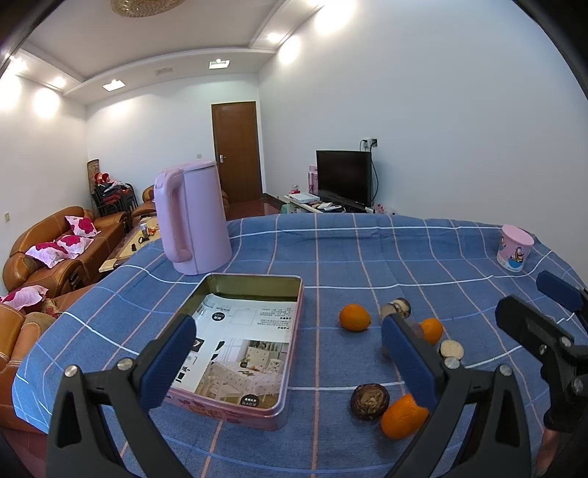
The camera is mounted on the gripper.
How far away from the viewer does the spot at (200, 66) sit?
2.73m

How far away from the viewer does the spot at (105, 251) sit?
1.90m

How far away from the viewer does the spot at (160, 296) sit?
0.35m

